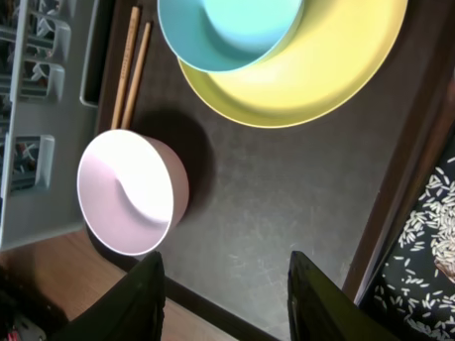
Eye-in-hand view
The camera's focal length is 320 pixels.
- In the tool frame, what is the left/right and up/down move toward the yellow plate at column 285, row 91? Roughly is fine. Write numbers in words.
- five centimetres right, one centimetre up
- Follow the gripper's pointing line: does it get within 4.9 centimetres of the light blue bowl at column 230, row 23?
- no
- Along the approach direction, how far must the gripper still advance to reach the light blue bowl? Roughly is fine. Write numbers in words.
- twenty-three centimetres
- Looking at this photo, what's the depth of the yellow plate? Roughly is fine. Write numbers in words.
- twenty-seven centimetres
